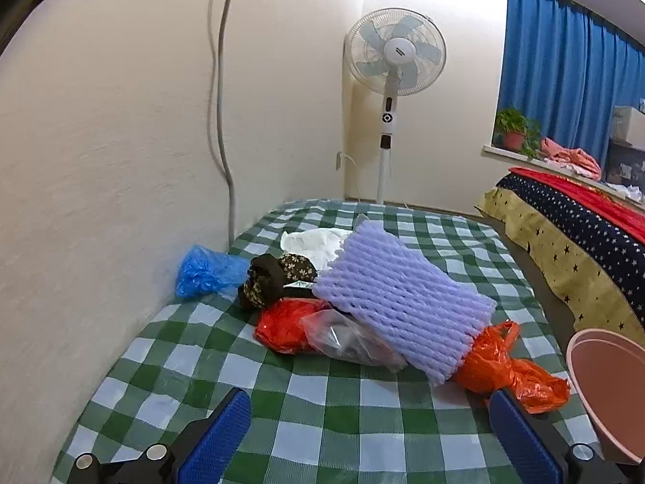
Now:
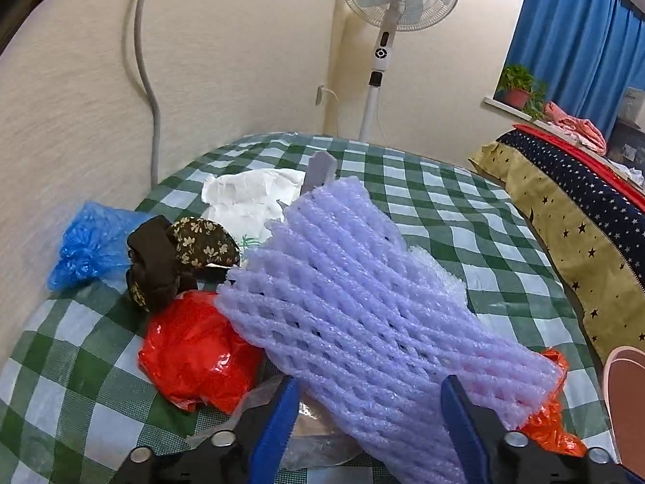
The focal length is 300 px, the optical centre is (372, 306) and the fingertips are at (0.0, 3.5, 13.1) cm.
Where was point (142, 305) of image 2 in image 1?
[257, 303]
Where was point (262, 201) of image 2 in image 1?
[322, 248]
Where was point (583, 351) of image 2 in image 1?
[544, 326]
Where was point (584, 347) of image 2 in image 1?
[546, 324]
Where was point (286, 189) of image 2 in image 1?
[334, 241]
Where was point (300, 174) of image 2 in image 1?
[342, 231]
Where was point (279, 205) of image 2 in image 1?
[331, 250]
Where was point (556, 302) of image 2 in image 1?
[524, 299]
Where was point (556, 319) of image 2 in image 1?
[523, 309]
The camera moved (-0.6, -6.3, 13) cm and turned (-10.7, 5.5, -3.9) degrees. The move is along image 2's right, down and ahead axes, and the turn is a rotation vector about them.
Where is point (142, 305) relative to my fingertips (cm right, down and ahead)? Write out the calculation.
Match in image 1: (257, 303)
Lens distortion: too large to triangulate
Depth ≈ 13.6 cm
Right of the camera ≈ -13.3 cm
Down from the camera ≈ 0.0 cm
Offset = (right, down, depth) - fingertips = (-13.3, 0.0, 13.6) - (0.0, 3.5, 13.1) = (-13.3, -3.5, 0.5) cm
Would the fingertips close on that exact spot? no
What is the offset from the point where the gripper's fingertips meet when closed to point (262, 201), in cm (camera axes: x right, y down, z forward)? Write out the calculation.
Match in image 1: (322, 248)
Lens distortion: too large to triangulate
Depth ≈ 20.3 cm
Right of the camera ≈ -8.1 cm
Down from the camera ≈ -7.7 cm
Offset = (right, down, depth) - fingertips = (-8.1, -7.7, 20.3) - (0.0, 3.5, 13.1) = (-8.1, -11.2, 7.2) cm
Would the fingertips close on that exact spot? no
